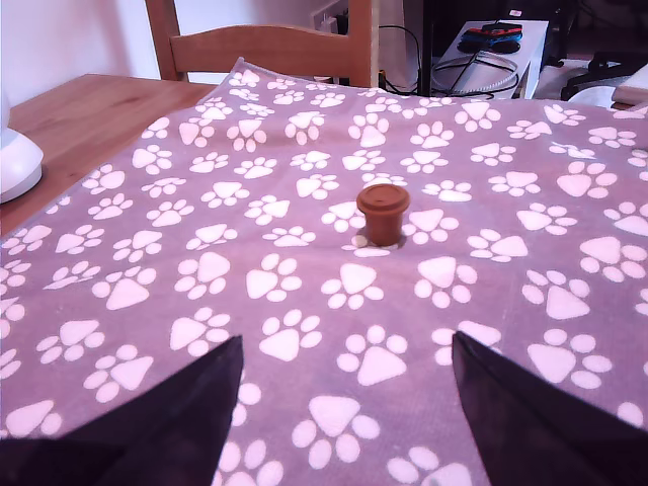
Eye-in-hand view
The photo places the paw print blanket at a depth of 11.3 inches.
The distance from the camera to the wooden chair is 23.3 inches.
